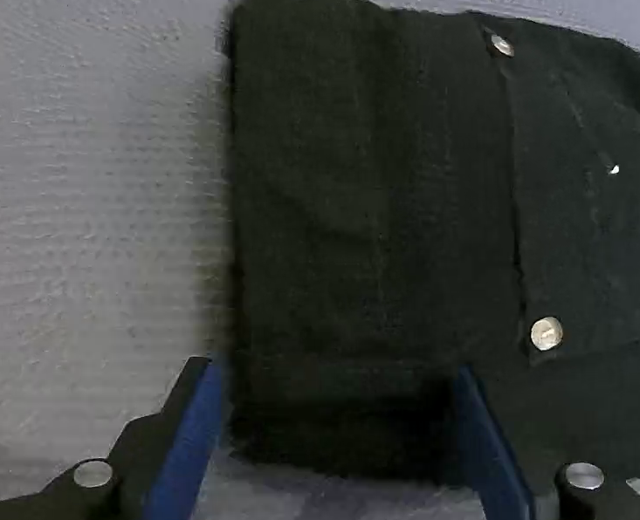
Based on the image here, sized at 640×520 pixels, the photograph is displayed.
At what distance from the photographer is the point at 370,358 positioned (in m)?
0.146

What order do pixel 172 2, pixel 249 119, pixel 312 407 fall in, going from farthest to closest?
pixel 172 2
pixel 249 119
pixel 312 407

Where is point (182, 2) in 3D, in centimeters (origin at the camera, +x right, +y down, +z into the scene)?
(-6.4, -11.8, 22.2)

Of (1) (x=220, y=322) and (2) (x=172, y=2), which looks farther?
(2) (x=172, y=2)

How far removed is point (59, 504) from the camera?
0.069 meters

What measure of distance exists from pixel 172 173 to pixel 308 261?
7.0cm

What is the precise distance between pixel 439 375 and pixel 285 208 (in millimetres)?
66

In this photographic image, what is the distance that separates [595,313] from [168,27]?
20.7cm

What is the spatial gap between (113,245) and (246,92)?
0.228 ft

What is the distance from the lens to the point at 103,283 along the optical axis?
0.563 ft

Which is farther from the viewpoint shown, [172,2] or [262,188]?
[172,2]

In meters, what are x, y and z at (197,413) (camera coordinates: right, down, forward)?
(-0.024, 0.031, 0.102)

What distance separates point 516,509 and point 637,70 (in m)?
0.226

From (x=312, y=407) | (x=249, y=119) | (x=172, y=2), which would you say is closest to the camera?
(x=312, y=407)

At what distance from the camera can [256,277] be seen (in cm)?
15.0

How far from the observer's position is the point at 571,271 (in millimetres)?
169

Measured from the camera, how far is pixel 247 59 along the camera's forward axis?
174 millimetres

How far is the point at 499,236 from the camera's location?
0.165m

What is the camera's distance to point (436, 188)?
0.542 ft

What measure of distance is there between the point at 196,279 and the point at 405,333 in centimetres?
7.3

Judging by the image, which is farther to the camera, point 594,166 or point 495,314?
point 594,166

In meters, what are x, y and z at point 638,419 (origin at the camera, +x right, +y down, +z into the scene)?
(0.112, 0.058, 0.160)

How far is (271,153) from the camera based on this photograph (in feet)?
0.534
